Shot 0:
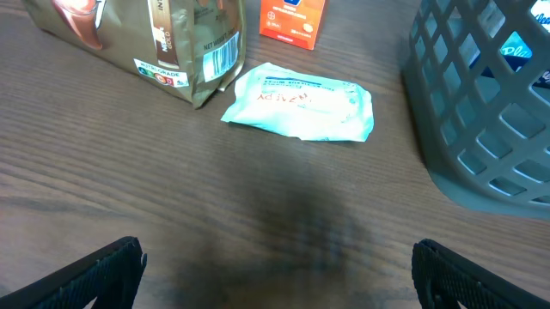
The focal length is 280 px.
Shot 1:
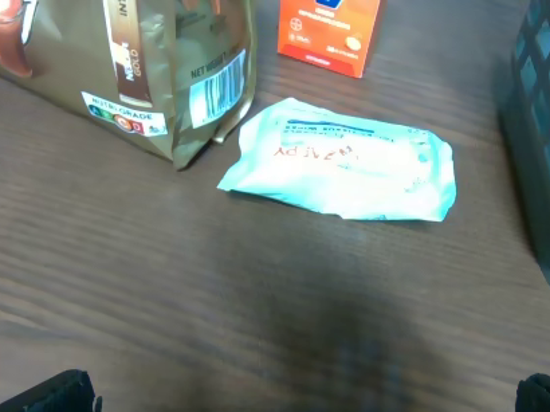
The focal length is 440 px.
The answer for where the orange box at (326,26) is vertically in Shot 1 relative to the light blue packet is up.
